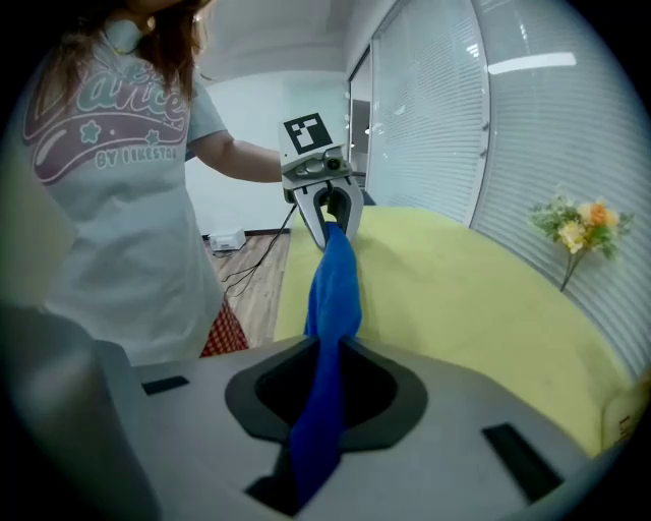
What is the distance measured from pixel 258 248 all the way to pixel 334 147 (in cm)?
195.6

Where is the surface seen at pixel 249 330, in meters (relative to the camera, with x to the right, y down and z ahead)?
(-0.539, 0.470, 0.924)

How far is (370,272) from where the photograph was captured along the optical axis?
210 millimetres

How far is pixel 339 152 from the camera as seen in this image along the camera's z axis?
18.0 centimetres

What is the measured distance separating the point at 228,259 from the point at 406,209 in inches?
75.41

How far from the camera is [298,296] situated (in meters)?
0.169

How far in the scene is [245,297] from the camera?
118.0cm

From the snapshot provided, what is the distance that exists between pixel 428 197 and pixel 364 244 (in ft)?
2.014

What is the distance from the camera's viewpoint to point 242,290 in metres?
1.252

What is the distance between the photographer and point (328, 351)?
10.2 centimetres

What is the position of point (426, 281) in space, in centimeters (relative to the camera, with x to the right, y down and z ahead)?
(13.7, 2.8, 19.3)

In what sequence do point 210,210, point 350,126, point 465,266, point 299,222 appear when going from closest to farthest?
1. point 465,266
2. point 299,222
3. point 350,126
4. point 210,210

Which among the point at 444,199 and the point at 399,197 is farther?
the point at 399,197

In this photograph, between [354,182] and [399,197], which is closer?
[354,182]

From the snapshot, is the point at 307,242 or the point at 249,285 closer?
the point at 307,242

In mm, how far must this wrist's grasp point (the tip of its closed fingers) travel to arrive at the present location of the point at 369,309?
67

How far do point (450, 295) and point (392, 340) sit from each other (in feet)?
0.373

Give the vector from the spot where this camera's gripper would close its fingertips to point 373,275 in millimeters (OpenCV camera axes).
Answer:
(68, -34, 98)

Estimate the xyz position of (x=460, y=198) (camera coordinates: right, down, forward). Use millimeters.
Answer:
(512, -243, 466)

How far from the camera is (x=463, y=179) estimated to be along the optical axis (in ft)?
1.417

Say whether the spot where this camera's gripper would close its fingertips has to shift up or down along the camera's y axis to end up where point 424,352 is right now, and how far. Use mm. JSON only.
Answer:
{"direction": "down", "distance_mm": 26}

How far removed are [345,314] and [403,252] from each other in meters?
0.194

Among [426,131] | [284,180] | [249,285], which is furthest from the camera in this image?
[249,285]

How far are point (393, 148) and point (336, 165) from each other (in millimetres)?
1013

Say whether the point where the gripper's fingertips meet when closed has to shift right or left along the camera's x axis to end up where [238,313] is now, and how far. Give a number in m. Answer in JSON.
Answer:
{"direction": "left", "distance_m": 0.679}

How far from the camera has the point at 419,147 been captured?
624mm

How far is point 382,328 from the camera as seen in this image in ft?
0.435
